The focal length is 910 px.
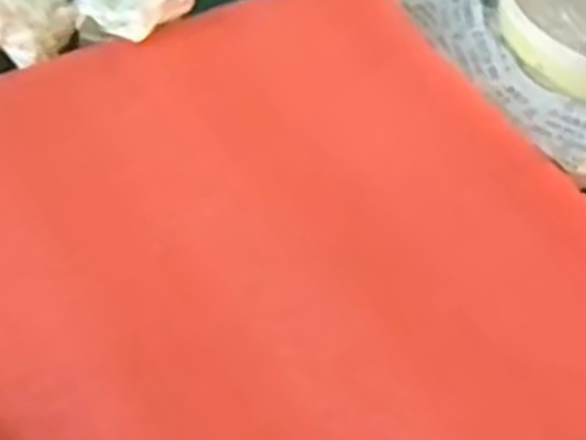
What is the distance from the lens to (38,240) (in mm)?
307

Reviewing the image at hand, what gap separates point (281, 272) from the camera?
298 millimetres

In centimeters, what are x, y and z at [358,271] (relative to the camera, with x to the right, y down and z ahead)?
(2.1, 1.7, 29.6)

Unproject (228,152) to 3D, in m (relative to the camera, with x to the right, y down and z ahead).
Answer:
(-0.023, -0.024, 0.330)

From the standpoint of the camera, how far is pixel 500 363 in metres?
0.270

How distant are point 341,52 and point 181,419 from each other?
167mm

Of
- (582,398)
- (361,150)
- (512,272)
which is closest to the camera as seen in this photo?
(582,398)

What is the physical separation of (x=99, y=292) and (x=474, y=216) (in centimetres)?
12.7

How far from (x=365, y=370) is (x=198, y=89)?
5.34 inches

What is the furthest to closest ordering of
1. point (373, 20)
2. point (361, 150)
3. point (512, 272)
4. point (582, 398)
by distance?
1. point (373, 20)
2. point (361, 150)
3. point (512, 272)
4. point (582, 398)

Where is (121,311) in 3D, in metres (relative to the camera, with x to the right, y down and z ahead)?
(-0.053, 0.029, 0.288)

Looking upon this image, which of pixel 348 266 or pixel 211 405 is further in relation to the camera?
pixel 348 266

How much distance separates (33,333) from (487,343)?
0.139m

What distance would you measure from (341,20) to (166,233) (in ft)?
0.412

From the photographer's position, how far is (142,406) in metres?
0.264

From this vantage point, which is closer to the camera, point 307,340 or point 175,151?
point 307,340

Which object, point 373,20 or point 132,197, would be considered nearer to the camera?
point 132,197

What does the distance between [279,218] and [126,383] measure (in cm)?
7.8

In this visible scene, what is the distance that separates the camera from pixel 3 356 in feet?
0.905

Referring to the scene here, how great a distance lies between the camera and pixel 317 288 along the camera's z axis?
11.53 inches

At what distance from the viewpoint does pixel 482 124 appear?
339 millimetres

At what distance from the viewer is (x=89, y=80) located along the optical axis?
35.5 centimetres

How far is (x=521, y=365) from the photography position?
0.269 m
